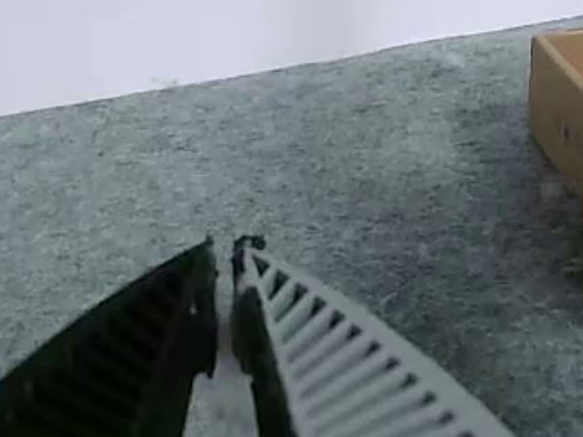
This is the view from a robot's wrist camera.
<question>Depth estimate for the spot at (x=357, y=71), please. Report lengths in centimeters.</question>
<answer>around 47.2 cm</answer>
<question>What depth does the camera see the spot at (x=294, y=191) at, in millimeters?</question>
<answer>around 380 mm</answer>
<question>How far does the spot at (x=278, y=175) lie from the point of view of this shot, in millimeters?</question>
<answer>around 393 mm</answer>
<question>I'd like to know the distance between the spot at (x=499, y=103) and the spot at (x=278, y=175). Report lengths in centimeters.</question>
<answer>around 12.9 cm</answer>
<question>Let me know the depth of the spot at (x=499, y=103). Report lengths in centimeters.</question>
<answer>around 43.0 cm</answer>
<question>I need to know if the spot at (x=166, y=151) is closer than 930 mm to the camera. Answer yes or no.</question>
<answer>yes</answer>
